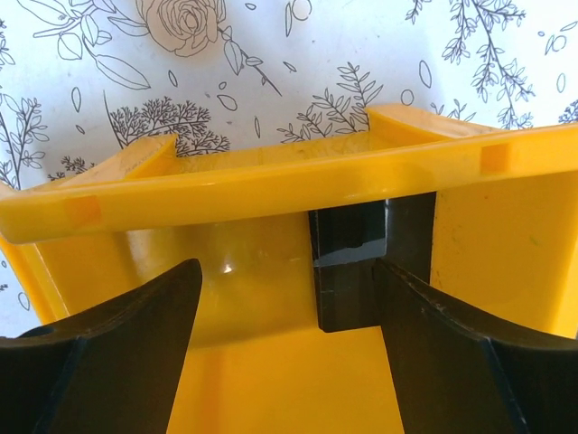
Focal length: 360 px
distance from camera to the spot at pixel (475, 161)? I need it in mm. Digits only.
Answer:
78
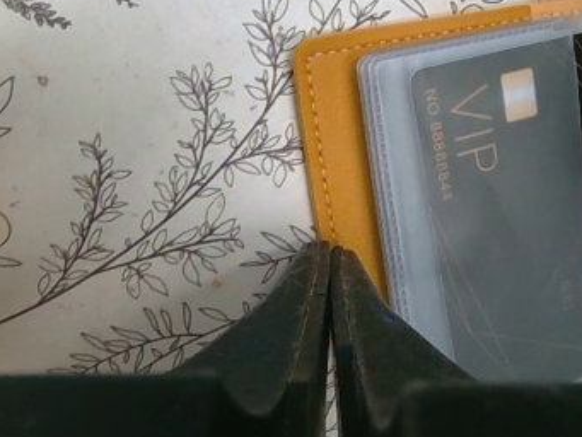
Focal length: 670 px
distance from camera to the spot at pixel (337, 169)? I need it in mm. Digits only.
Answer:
146
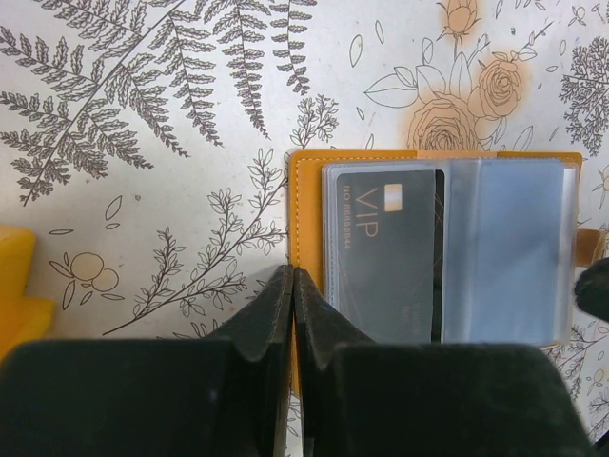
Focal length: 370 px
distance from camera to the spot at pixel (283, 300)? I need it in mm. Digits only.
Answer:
106
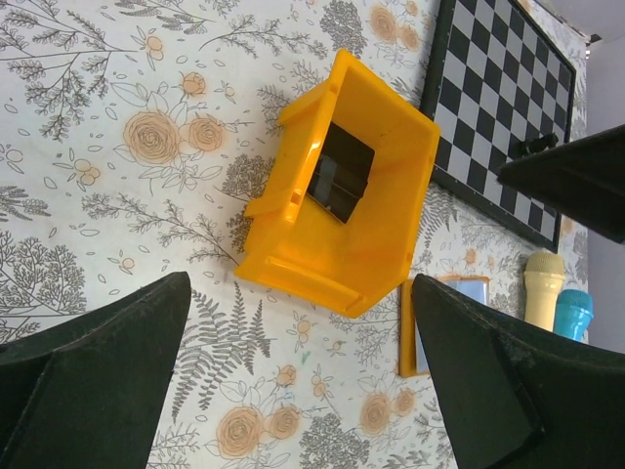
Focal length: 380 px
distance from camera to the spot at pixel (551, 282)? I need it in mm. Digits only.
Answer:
509
